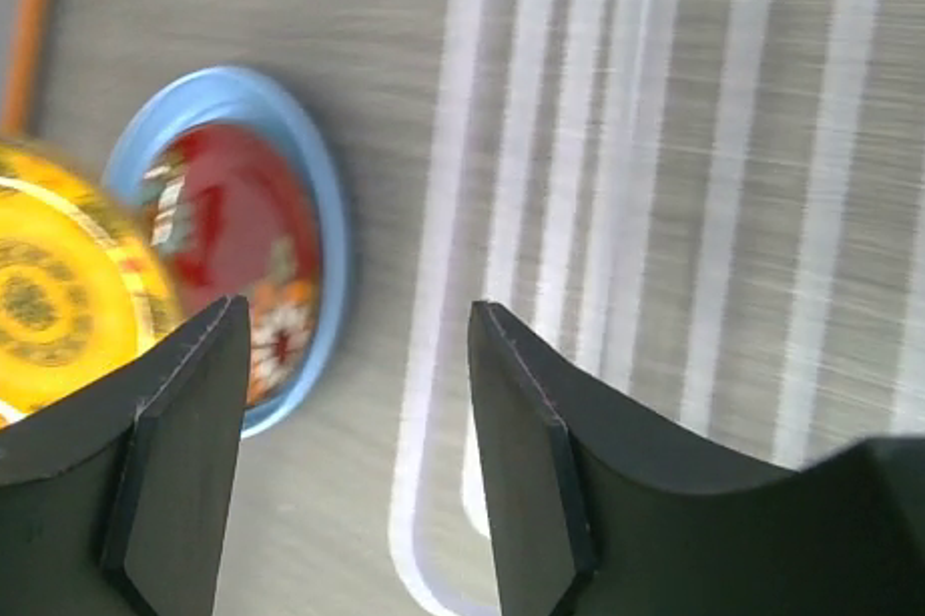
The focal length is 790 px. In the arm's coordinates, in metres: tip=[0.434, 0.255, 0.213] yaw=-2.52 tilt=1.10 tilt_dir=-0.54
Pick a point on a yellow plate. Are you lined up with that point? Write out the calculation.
Yellow plate: pixel (57, 285)
Where the gripper would land if lowered vertically: (675, 301)
Gap right in the picture ≈ -0.171 m
Gap up in the picture ≈ 0.005 m
Picture right, in the arm's axes = (cos(yaw), sin(yaw)) = (cos(-2.52), sin(-2.52)) = (-0.813, -0.582)
Picture up, in the arm's axes = (-sin(yaw), cos(yaw)) = (0.582, -0.813)
Move = gap right × picture right + gap up × picture up = -0.171 × (-0.813, -0.582) + 0.005 × (0.582, -0.813) = (0.142, 0.095) m
New position = tip + move = (0.434, 0.255) + (0.142, 0.095) = (0.576, 0.350) m
Length of the move = √(0.142² + 0.095²) = 0.171 m
Lined up (within 0.02 m)? 0.171 ≥ 0.02, so no
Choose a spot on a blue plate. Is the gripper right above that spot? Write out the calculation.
Blue plate: pixel (217, 95)
Where the gripper would land if lowered vertically: (675, 301)
Gap right in the picture ≈ -0.235 m
Gap up in the picture ≈ 0.109 m
Picture right, in the arm's axes = (cos(yaw), sin(yaw)) = (cos(-2.52), sin(-2.52)) = (-0.813, -0.582)
Picture up, in the arm's axes = (-sin(yaw), cos(yaw)) = (0.582, -0.813)
Move = gap right × picture right + gap up × picture up = -0.235 × (-0.813, -0.582) + 0.109 × (0.582, -0.813) = (0.254, 0.048) m
New position = tip + move = (0.434, 0.255) + (0.254, 0.048) = (0.688, 0.303) m
Length of the move = √(0.254² + 0.048²) = 0.258 m
Lined up (within 0.02 m)? 0.258 ≥ 0.02, so no
